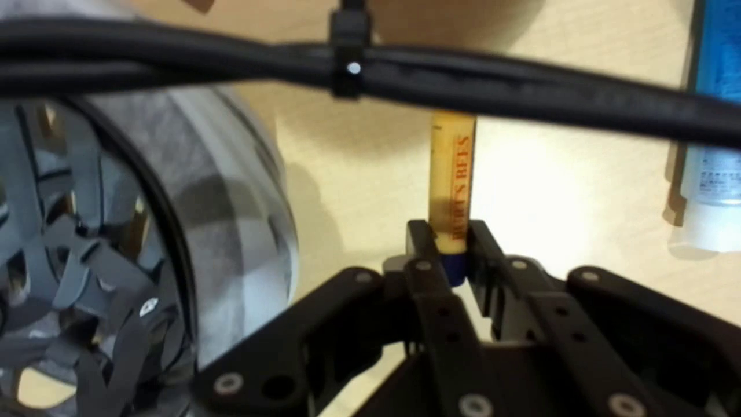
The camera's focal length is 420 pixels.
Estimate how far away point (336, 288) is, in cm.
11.5
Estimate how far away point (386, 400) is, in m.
0.082
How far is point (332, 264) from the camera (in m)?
0.280
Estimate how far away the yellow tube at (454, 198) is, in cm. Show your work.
Real span ≈ 1.5 cm
Edge pixels: (429, 197), (470, 200)
Apparent span = √((470 - 429)² + (200 - 197)²) = 41 px
Depth = focal length · real span / apparent span = 420 · 1.5 / 41 = 15.4 cm
